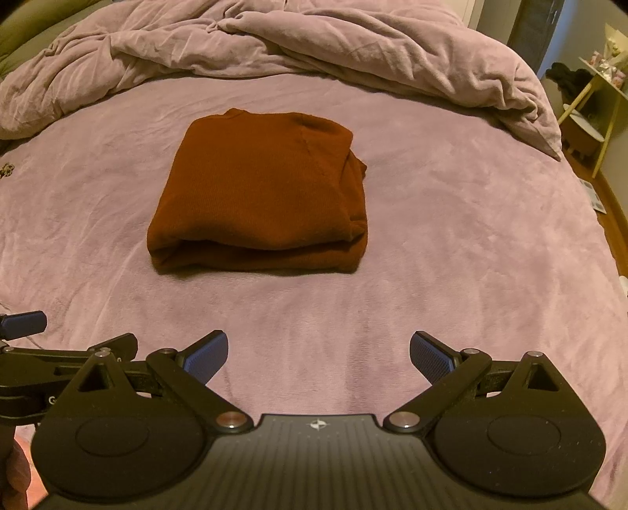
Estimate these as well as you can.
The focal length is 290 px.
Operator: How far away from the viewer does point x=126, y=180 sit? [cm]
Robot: about 36.7 centimeters
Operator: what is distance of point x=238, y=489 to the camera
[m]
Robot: about 0.040 meters
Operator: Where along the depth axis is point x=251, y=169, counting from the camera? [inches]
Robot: about 11.9 inches
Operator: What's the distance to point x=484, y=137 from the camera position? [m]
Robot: about 0.438 meters
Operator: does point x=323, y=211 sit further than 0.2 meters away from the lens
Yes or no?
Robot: yes
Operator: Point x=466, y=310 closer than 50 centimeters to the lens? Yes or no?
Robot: yes
